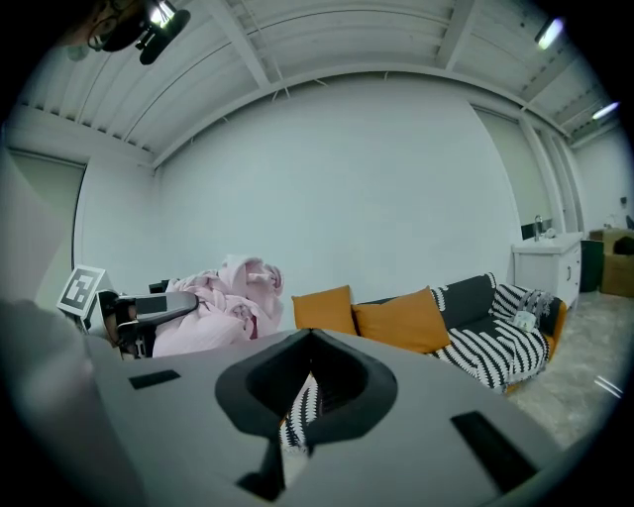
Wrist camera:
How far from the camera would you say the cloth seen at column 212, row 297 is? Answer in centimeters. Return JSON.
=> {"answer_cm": 17.9}
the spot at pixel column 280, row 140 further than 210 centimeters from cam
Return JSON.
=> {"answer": false}
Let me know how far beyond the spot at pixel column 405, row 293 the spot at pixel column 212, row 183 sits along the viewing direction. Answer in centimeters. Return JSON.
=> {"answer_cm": 29.7}
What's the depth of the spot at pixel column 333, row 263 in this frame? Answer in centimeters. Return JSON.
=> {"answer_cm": 101.2}
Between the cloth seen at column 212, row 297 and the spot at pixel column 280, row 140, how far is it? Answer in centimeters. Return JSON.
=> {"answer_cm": 137.8}
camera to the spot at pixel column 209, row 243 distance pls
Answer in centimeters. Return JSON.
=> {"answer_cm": 121.2}
